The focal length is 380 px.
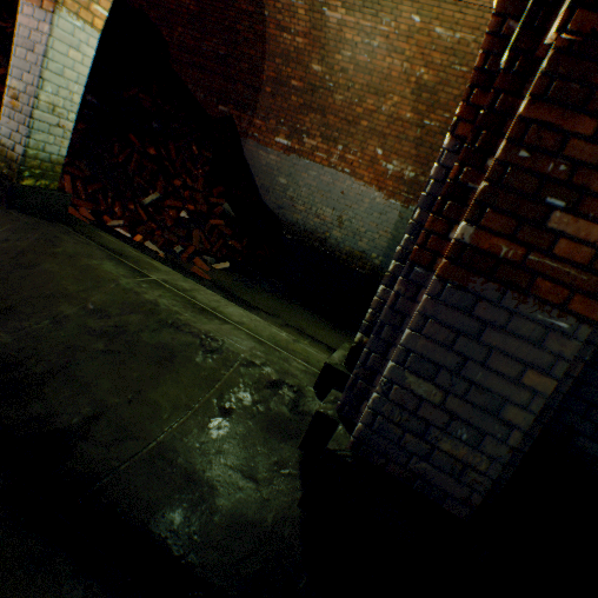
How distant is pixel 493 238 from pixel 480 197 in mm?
192

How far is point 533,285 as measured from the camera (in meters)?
1.64

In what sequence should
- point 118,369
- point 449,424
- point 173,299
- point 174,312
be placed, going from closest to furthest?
point 449,424 → point 118,369 → point 174,312 → point 173,299

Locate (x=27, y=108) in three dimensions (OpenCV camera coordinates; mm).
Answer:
(-2561, -1797, 3488)

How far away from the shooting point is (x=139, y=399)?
2.32 meters

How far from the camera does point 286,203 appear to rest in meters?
7.97

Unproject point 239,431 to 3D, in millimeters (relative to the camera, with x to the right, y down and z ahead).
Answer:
(-363, 807, 2332)

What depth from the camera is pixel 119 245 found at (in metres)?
3.91

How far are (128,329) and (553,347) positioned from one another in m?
2.61

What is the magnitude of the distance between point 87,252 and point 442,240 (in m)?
3.01

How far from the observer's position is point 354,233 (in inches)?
297

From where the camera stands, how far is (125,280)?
124 inches

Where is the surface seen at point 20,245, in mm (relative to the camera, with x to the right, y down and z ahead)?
(-2381, -461, 3201)

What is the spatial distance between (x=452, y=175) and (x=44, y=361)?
2618mm

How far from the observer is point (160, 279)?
349 cm

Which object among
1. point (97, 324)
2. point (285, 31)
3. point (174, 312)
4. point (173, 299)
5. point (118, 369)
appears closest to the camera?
point (118, 369)

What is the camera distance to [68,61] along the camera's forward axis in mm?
3516

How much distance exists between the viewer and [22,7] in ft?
11.0

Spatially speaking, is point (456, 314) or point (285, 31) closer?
point (456, 314)

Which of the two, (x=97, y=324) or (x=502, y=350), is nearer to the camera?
(x=502, y=350)

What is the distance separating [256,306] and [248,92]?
5.36 meters

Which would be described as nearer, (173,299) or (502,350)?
(502,350)

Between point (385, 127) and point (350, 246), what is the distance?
232 centimetres
